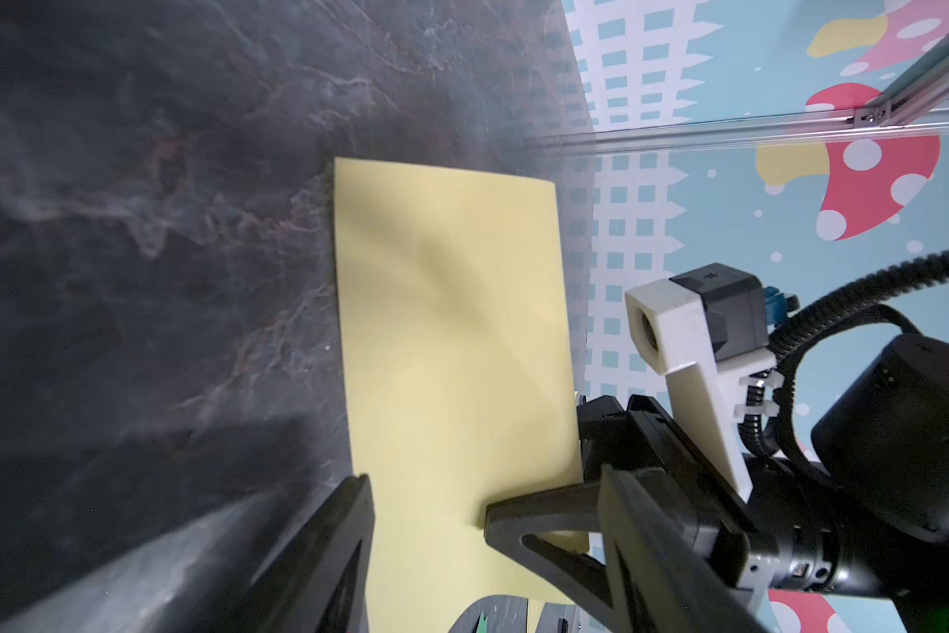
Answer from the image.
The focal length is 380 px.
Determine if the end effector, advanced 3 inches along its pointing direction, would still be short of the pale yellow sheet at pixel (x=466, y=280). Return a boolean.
False
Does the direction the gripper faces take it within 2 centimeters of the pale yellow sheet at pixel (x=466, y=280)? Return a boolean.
False
